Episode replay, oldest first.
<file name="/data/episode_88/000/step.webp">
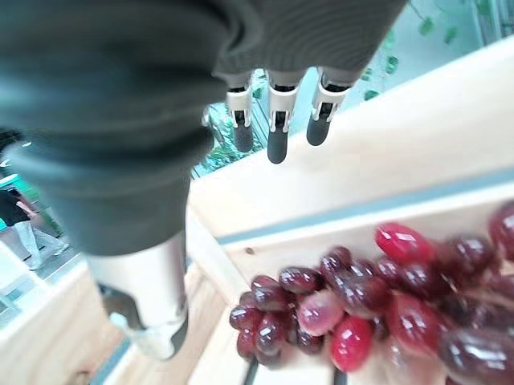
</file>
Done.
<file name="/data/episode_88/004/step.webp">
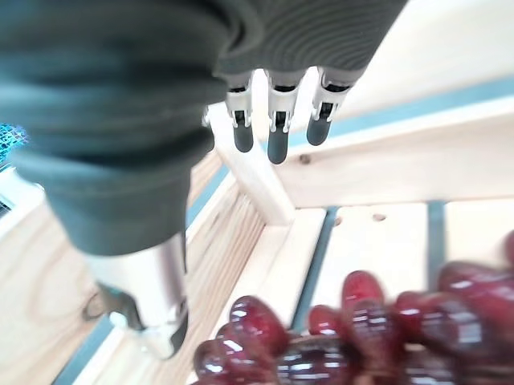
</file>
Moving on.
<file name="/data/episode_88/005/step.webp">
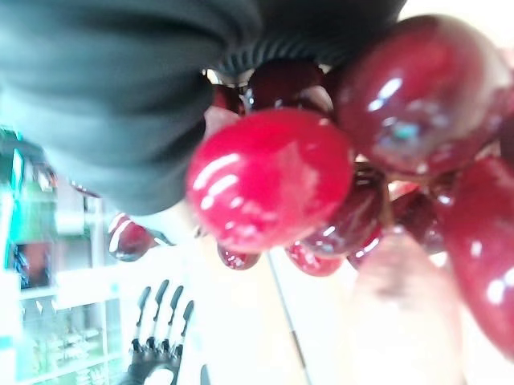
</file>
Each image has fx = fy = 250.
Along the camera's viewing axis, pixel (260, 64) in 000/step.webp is 7.6 centimeters out.
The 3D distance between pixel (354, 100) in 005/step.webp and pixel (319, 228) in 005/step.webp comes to 3.5 centimeters.
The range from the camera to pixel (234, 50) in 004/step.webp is 6.5 centimeters.
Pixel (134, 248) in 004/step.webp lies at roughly 6.1 centimeters from the camera.
